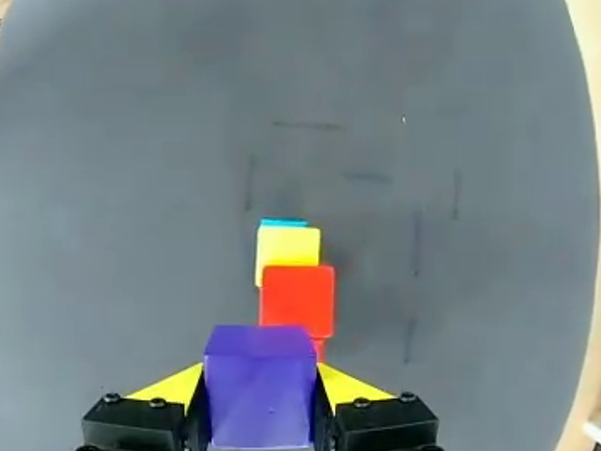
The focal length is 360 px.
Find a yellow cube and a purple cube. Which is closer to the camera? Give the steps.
Yellow cube: at (280, 243), depth ~ 17.3 cm
Purple cube: at (259, 368), depth ~ 9.3 cm
Comparison: 9.3 < 17.3
Answer: purple cube
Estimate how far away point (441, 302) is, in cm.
25.4
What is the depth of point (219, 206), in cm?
26.5
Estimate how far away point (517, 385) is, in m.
0.247
